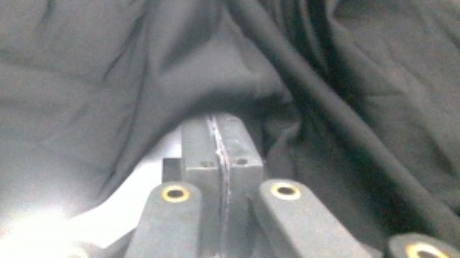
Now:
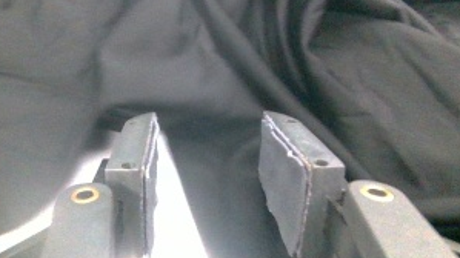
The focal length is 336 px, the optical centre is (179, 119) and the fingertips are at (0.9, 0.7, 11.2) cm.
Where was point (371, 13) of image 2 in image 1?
out of view
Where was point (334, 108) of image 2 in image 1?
[361, 86]
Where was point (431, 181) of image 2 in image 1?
out of view
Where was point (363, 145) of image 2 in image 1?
[394, 128]
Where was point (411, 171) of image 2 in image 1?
[446, 157]
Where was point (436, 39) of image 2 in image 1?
out of view
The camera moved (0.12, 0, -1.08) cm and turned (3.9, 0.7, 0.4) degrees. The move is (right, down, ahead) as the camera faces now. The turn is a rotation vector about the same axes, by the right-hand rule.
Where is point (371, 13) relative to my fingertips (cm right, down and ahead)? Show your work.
In image 1: out of view, so can't triangulate
Depth by eye ≈ 12.8 cm
Right of the camera = (x - centre x) × depth / focal length = (371 - 179) × 12.8 / 336 = 7.3 cm
Down from the camera = (y - centre y) × depth / focal length = (13 - 119) × 12.8 / 336 = -4.0 cm
Offset = (right, down, depth) - fingertips = (7.3, -4.0, 12.8) - (0.9, 0.7, 11.2) = (6.4, -4.7, 1.6) cm
Between the fingers? no
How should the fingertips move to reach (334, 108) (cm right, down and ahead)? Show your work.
In image 1: (361, 86)
Lens distortion: small
Without the rotation = (361, 86) rotated by (-3.9, -0.7, -0.4) degrees = (355, 108)
Parallax in x = 355 - 334 = 21 px
Pixels from centre = 355 - 179 = 176 px
Depth = (focal length × move right - pixels from centre × move ahead) / parallax = (336 × 0.12 - 176 × (-1.08)) / 21 = (40.32 - (-190.08)) / 21 = 230.4 / 21 = 11.0 cm
Right of the camera = (x - centre x) × depth / focal length = (334 - 179) × 11.0 / 336 = 5.1 cm
Down from the camera = (y - centre y) × depth / focal length = (108 - 119) × 11.0 / 336 = -0.4 cm
Offset = (right, down, depth) - fingertips = (5.1, -0.4, 11.0) - (0.9, 0.7, 11.2) = (4.2, -1.1, -0.2) cm
Between the fingers? maybe
